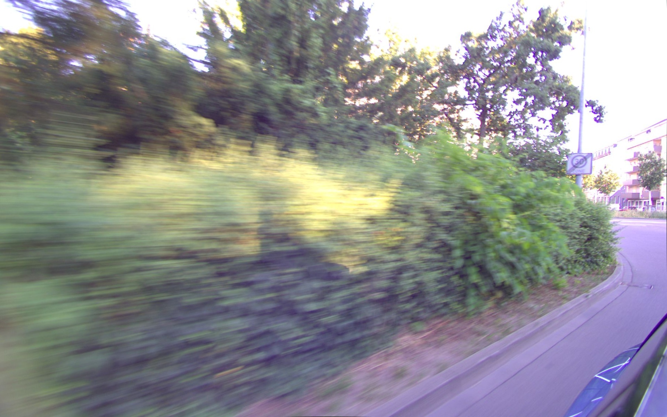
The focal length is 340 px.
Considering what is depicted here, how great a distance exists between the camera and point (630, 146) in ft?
258

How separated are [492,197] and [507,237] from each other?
88 cm

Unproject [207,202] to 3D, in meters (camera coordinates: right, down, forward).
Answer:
(-0.82, -0.01, 2.34)

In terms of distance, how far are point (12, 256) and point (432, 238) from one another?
3.46 metres

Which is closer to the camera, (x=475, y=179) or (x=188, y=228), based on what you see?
(x=188, y=228)

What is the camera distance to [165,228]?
1968 mm

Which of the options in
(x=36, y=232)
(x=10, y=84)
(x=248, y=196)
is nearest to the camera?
(x=36, y=232)

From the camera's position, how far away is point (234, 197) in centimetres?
222

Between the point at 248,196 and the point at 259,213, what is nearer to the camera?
the point at 259,213

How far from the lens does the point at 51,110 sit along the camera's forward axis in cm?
419

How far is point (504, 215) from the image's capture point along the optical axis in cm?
458

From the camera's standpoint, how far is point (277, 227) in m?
2.51

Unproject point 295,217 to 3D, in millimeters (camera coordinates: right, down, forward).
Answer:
(-244, 90, 2524)

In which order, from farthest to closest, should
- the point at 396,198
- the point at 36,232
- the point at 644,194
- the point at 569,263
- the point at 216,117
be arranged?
1. the point at 644,194
2. the point at 569,263
3. the point at 216,117
4. the point at 396,198
5. the point at 36,232

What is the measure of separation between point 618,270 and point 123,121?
10.1 meters

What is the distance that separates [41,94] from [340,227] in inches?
155

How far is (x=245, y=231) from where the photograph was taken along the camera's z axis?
231cm

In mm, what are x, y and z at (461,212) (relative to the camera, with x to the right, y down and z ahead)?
(1698, 94, 4412)

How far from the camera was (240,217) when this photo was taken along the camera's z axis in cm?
229

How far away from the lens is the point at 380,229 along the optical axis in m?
3.26

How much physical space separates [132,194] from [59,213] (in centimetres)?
37

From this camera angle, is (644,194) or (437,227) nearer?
(437,227)

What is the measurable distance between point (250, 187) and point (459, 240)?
2.74 meters
